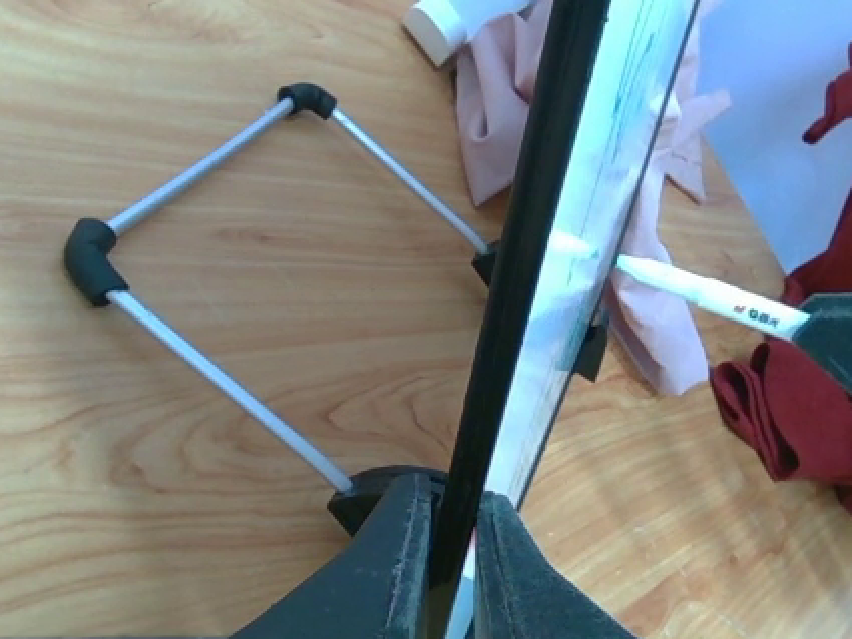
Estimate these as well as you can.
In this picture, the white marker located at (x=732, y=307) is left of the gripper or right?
Right!

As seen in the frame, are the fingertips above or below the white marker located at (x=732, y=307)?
The fingertips appear below the white marker located at (x=732, y=307) in the frame.

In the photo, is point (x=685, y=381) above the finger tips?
Yes.

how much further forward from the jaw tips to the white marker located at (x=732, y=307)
It's 4.7 inches.

